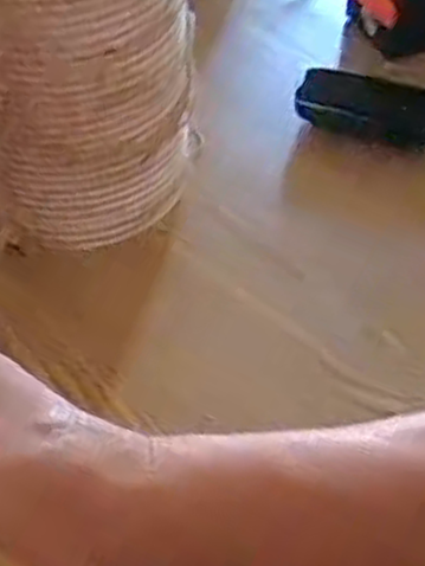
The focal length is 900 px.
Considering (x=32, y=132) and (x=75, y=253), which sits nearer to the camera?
(x=32, y=132)

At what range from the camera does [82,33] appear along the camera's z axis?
49.6 cm

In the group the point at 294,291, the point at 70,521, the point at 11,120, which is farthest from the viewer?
the point at 294,291

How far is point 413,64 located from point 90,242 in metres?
0.32

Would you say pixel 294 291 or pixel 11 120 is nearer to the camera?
pixel 11 120

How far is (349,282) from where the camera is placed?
0.60m

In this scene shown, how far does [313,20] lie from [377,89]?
0.15 m

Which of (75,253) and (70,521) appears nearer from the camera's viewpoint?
(70,521)

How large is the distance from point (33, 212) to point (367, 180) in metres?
0.25

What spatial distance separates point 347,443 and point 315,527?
0.109 feet

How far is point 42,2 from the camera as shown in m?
0.47

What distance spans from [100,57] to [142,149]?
83 mm

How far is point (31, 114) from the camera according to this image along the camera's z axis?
0.54m

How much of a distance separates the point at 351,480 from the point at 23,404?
0.13 m

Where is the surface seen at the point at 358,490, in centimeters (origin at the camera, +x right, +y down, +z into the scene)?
(5.2, 7.6, 34.1)

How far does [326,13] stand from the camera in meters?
0.83

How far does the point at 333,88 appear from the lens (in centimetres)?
71.1

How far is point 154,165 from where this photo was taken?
23.71 inches

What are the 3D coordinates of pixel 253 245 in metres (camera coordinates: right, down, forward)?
(0.027, -0.026, 0.623)

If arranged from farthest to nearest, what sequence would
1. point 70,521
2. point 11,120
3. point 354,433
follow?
point 11,120 > point 354,433 > point 70,521

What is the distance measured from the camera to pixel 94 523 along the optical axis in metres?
0.30

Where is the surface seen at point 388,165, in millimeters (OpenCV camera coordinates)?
(128, -87, 683)

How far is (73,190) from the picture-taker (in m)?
0.58
